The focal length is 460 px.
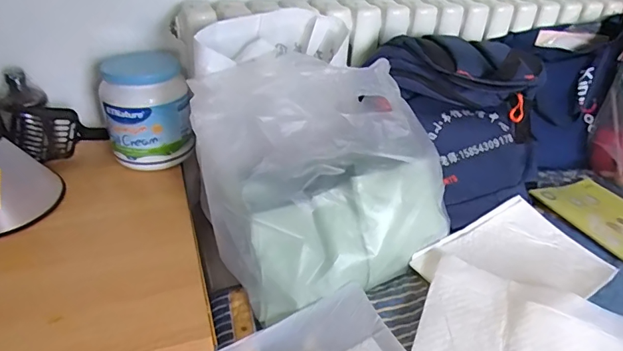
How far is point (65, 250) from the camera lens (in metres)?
0.61

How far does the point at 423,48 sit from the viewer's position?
77.5cm

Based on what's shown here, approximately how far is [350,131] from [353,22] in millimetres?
316

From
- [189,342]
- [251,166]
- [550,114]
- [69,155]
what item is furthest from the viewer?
[550,114]

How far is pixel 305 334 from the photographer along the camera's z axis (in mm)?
588

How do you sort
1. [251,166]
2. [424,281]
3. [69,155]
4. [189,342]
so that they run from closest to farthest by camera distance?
[189,342] → [251,166] → [424,281] → [69,155]

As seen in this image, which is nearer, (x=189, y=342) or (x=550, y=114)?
(x=189, y=342)

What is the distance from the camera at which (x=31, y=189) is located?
25.48 inches

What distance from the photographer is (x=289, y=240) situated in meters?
0.60

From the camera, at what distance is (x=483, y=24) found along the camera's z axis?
91.6cm

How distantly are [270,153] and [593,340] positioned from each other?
47.8 cm

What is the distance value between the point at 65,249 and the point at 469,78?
0.66m

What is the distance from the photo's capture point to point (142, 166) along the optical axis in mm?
768

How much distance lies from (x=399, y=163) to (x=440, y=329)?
0.744 ft

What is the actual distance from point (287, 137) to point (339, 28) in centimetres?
29.9

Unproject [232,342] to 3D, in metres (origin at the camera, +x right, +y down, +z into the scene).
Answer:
(-0.101, 0.211, 0.579)

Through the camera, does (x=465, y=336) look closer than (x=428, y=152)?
Yes

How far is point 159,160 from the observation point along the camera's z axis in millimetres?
772

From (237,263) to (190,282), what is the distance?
0.07m

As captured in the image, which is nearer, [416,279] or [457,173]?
[416,279]

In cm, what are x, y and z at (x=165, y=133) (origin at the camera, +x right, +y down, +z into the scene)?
(-24.3, -6.9, 76.2)

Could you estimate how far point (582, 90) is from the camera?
3.232ft

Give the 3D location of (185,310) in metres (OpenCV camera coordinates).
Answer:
(-0.148, 0.159, 0.537)
